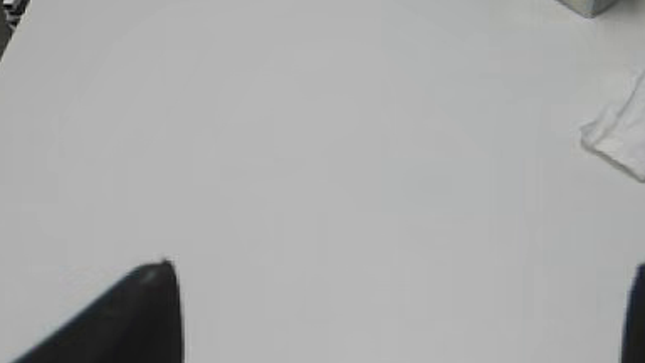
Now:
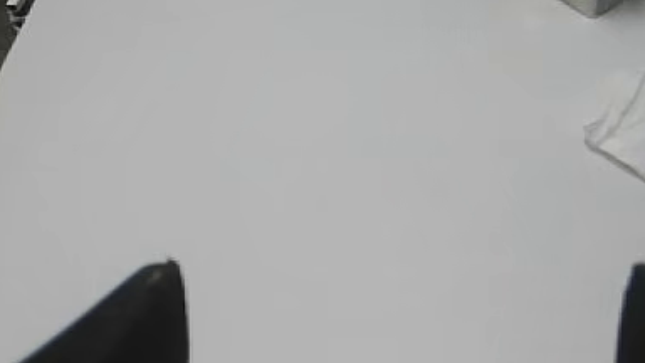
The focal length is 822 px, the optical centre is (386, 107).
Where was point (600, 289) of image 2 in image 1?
[596, 290]
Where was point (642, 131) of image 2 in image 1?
[638, 132]
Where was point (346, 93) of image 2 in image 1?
[343, 93]
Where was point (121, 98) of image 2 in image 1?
[117, 98]
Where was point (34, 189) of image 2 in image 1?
[29, 189]
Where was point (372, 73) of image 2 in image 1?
[368, 73]
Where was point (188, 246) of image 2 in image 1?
[184, 247]
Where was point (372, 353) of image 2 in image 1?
[367, 355]
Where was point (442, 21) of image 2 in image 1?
[439, 21]
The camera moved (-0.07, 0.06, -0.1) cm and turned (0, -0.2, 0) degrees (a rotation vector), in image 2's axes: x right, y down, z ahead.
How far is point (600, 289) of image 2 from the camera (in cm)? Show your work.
In image 1: (596, 290)
Lens distortion: small
Without the rotation = (596, 290) rotated by (0, 0.2, 0) degrees = (599, 290)
Shift in x = 599 - 600 = -1 px, too small to triangulate
Estimated depth ~ 37.8 cm
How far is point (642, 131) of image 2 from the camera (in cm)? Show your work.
In image 1: (638, 132)
Lens distortion: small
Without the rotation = (638, 132) rotated by (0, 0.2, 0) degrees = (641, 132)
Shift in x = 641 - 642 = -1 px, too small to triangulate
Estimated depth ~ 42.6 cm
